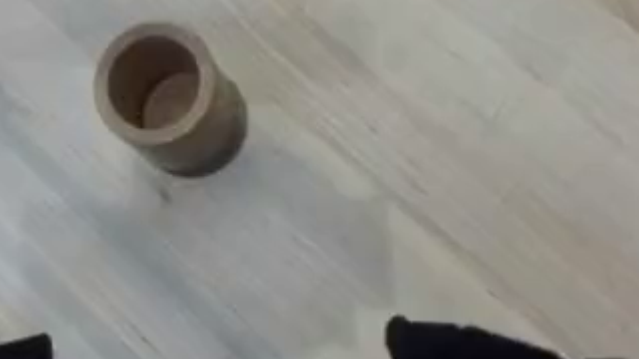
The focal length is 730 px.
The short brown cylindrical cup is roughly 54 millimeters across.
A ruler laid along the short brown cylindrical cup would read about 81 millimeters.
